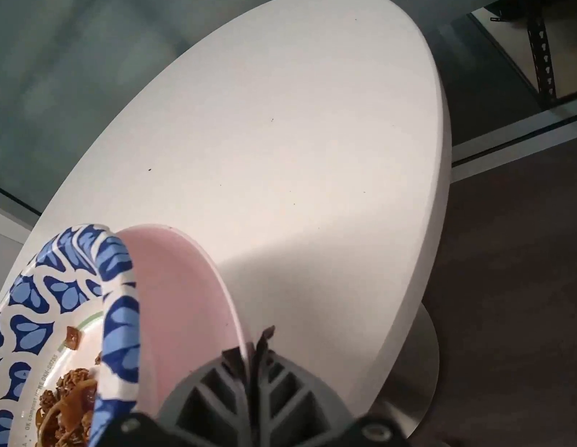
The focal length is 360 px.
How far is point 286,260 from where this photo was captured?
235 mm

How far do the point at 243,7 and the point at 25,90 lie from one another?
655 mm

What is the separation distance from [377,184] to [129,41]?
0.858 m

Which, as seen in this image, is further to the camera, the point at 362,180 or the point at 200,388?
the point at 362,180

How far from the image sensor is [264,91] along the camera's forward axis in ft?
1.295

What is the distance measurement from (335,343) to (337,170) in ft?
0.410

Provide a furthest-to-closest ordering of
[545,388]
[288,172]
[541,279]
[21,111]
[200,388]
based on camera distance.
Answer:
1. [21,111]
2. [541,279]
3. [545,388]
4. [288,172]
5. [200,388]

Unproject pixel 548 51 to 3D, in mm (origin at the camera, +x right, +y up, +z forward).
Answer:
(682, 456, 859)

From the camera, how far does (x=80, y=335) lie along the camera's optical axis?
0.189 meters

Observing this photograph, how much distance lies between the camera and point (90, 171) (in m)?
0.682

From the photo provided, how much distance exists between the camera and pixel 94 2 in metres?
0.742

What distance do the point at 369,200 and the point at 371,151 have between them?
42mm

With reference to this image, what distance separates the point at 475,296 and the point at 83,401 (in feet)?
2.900

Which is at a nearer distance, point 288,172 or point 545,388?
point 288,172

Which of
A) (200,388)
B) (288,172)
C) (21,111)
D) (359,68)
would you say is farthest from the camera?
(21,111)

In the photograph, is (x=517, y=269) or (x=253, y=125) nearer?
(x=253, y=125)

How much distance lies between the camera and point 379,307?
0.180 m

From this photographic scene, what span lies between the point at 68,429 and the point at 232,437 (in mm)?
139

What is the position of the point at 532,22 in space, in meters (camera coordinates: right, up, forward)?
(0.612, 0.507, 0.815)

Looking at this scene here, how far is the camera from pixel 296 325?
201 millimetres

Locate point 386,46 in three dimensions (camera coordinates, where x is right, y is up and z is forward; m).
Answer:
(0.085, 0.153, 0.307)

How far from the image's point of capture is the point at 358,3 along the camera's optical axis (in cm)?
38.8

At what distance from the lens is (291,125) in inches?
12.80
